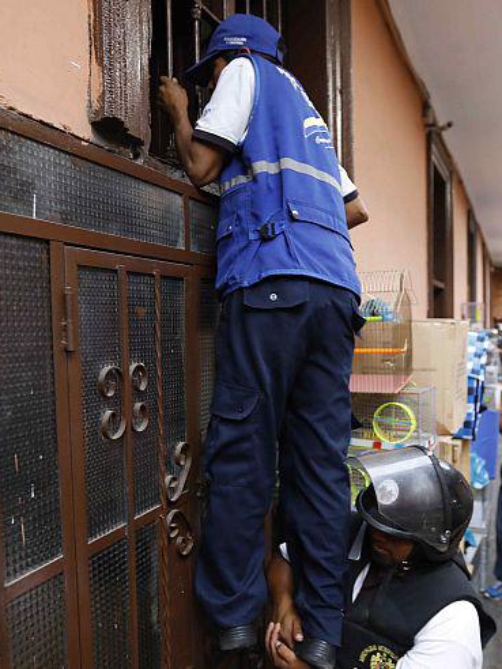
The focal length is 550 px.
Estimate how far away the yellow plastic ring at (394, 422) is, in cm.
250.0
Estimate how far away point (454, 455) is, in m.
3.375
